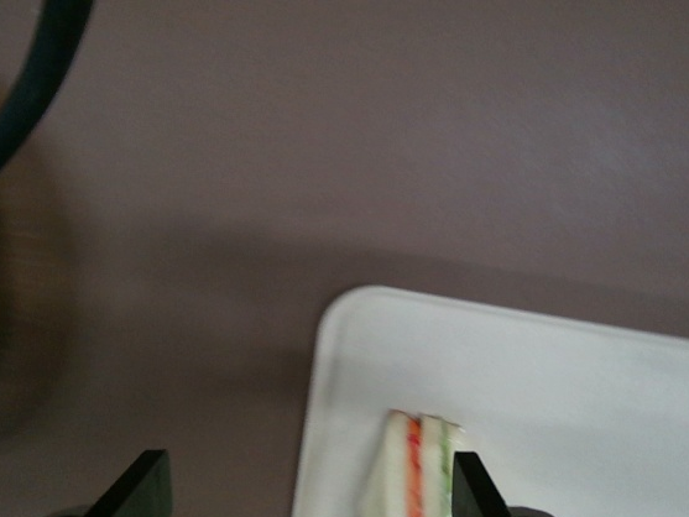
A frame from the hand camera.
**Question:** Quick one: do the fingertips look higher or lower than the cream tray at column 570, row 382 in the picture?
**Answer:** lower

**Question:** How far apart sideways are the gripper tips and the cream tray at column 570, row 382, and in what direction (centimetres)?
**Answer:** 14.2 centimetres to the right

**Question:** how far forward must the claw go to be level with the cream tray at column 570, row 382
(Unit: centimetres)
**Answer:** 11.6 centimetres

